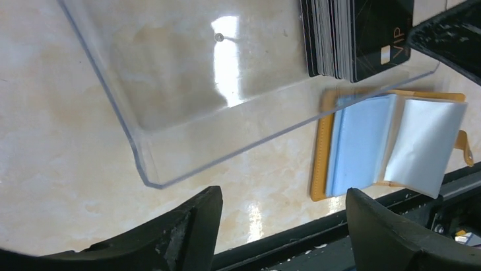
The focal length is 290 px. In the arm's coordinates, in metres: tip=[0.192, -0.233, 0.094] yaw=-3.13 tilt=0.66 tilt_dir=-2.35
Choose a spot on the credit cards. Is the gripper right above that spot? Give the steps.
Credit cards: at (357, 33)
Spot straight below the gripper: (229, 145)
Error right in the image ≈ 0.071 m
Error up in the image ≈ 0.077 m
Image right, in the arm's axes = (cos(yaw), sin(yaw)) = (cos(-3.13), sin(-3.13)) = (-1.000, -0.012)
Image up, in the arm's axes = (-sin(yaw), cos(yaw)) = (0.012, -1.000)
Move = error right · image right + error up · image up = 0.071 · (-1.000, -0.012) + 0.077 · (0.012, -1.000) = (-0.070, -0.078) m
Goal = tip + move = (0.192, -0.233) + (-0.070, -0.078) = (0.122, -0.311) m
Length of the move = √((-0.070)² + (-0.078)²) = 0.105 m
Lined up (within 0.02 m)? 0.105 ≥ 0.02, so no
